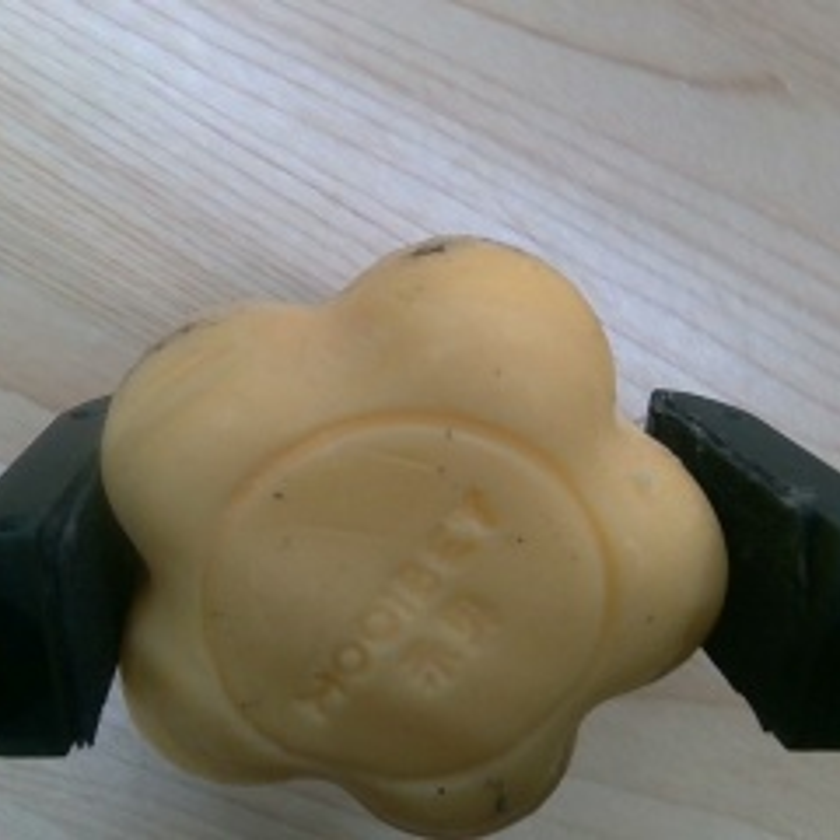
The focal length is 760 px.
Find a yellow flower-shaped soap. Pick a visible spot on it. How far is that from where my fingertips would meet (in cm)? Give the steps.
Where the fingertips would meet: pixel (415, 478), depth ≈ 11.2 cm
Yellow flower-shaped soap: pixel (432, 544), depth ≈ 6.4 cm
Ahead = object depth - fingertip depth = 6.4 - 11.2 = -4.8 cm
Right of the fingertips ≈ -0.2 cm
Down from the fingertips ≈ 0.2 cm
Distance = √(ahead² + right² + down²) = √((-4.8)² + (-0.2)² + 0.2²) = 4.8 cm
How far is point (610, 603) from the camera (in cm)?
6.7
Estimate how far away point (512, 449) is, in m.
0.062
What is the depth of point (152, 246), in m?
0.128
